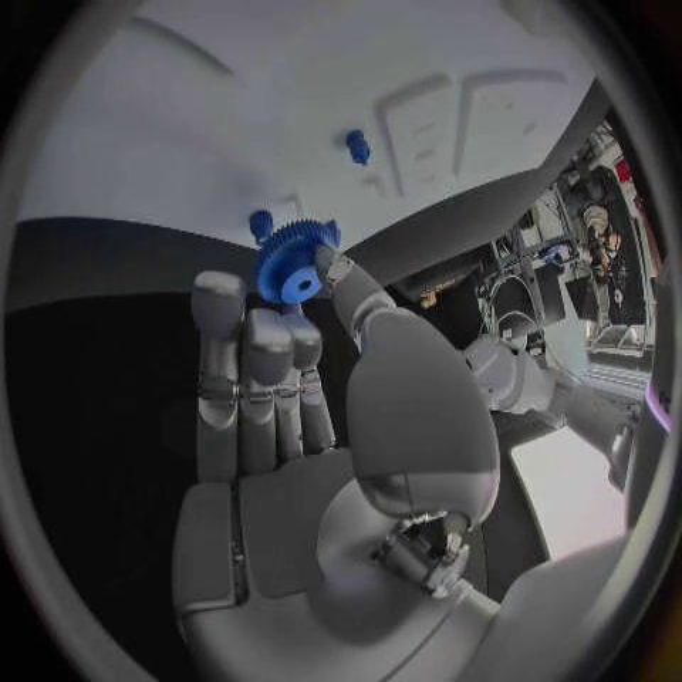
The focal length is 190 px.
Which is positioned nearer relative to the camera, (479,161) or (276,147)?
(276,147)

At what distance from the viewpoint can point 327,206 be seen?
0.176 m

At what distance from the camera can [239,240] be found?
0.172 m

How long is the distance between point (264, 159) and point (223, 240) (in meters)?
0.091

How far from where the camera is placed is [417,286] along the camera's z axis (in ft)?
4.346

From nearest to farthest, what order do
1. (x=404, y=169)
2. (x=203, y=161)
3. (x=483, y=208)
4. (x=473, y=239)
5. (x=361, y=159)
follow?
(x=203, y=161) < (x=361, y=159) < (x=404, y=169) < (x=483, y=208) < (x=473, y=239)

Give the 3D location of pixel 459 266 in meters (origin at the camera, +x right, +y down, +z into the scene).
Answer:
(0.844, -0.409, 1.104)

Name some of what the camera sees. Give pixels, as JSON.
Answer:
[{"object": "blue gear", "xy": [296, 269]}]

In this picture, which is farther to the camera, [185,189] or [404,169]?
[404,169]

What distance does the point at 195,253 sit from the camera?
0.531ft

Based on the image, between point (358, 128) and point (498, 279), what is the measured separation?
115.0cm

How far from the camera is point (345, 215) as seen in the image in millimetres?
199

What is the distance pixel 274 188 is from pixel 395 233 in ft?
0.726

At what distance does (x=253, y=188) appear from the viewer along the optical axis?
121 millimetres

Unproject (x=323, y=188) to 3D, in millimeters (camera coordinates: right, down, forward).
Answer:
(-11, -108, 149)

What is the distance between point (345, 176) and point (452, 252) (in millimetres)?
490

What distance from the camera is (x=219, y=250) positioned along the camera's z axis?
17.7 centimetres

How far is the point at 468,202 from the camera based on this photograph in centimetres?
22.8
